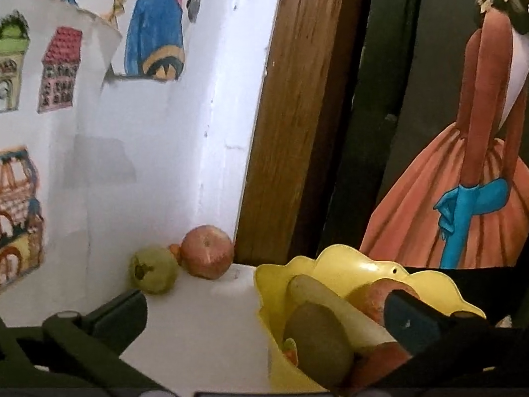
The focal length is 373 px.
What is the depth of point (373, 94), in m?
0.648
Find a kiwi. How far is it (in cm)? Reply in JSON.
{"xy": [317, 338], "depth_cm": 23.6}
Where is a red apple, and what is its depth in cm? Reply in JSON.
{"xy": [208, 250], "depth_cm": 44.8}
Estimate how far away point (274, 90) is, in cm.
45.5
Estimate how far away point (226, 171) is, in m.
0.507
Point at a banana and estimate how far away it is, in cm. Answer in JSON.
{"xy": [335, 306], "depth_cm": 27.9}
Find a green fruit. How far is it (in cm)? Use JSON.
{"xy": [155, 269], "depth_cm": 39.3}
